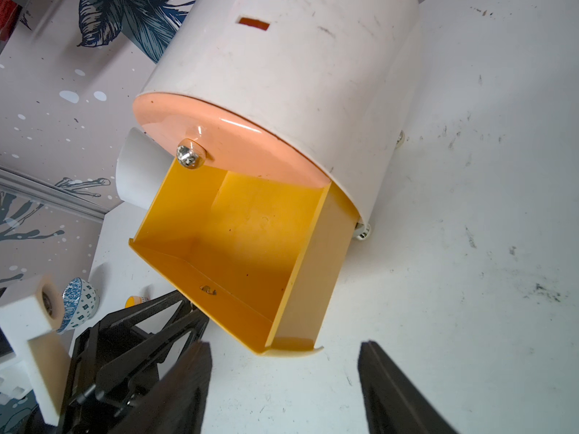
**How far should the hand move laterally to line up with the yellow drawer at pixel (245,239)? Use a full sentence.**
Measured left/right from the fingertips, the yellow drawer at pixel (245,239) sits 4.4 cm to the left.

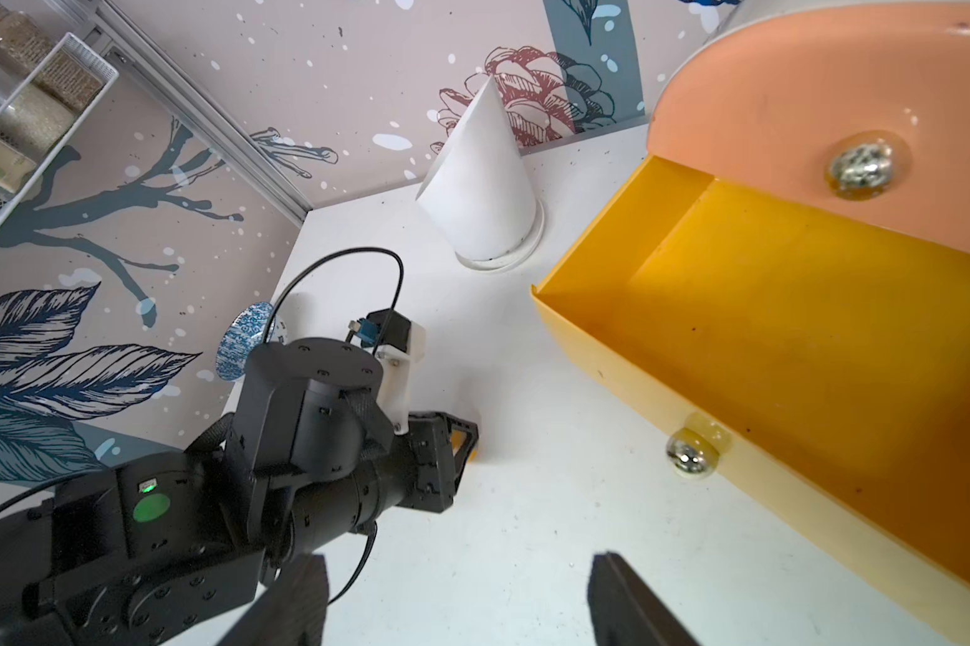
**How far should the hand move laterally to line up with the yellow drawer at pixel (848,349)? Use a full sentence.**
Measured left/right from the fingertips, the yellow drawer at pixel (848,349) sits 21.2 cm to the right.

